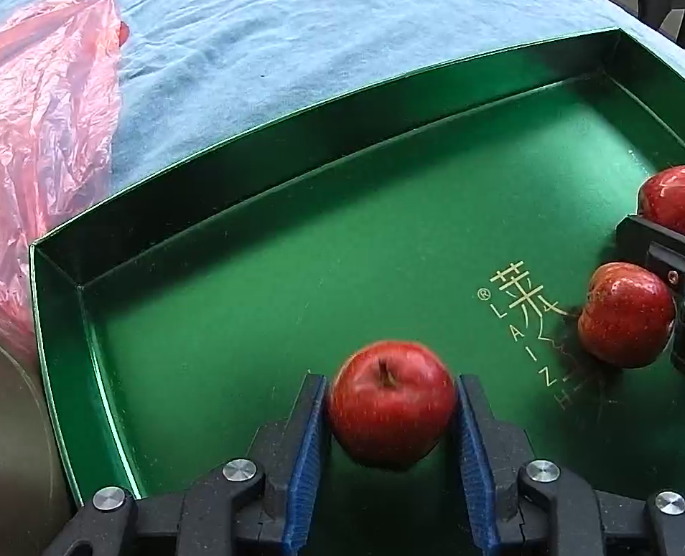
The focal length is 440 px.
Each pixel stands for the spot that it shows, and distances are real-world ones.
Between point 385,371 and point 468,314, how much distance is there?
0.168 ft

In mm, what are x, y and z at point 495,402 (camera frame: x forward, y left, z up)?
(125, -46, -38)

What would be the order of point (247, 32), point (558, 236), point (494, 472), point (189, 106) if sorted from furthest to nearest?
point (247, 32) > point (189, 106) > point (558, 236) > point (494, 472)

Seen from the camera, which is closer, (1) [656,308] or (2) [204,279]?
(1) [656,308]

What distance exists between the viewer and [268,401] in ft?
0.425

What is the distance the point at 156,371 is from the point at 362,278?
77mm

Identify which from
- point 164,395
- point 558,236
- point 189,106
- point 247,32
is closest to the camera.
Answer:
point 164,395

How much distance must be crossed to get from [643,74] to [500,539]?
23.9 centimetres

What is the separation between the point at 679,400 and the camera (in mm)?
118

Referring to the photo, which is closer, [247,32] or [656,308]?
[656,308]

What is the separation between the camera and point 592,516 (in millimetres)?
57

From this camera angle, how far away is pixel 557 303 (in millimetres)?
139

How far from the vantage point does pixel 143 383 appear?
13.4 centimetres

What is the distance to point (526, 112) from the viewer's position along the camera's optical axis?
18.5cm

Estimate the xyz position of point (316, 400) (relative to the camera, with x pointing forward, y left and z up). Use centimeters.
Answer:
(10.4, 0.7, -3.0)

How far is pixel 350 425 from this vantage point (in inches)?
3.88

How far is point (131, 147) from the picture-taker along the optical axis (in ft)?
0.586

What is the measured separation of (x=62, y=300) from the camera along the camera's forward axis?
0.134 m

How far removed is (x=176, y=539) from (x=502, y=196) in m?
0.155

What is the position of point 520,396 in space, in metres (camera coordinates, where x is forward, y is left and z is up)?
(0.125, -0.055, -0.037)

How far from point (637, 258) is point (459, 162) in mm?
81

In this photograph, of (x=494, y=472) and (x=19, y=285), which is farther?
(x=19, y=285)

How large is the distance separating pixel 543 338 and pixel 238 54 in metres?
0.206
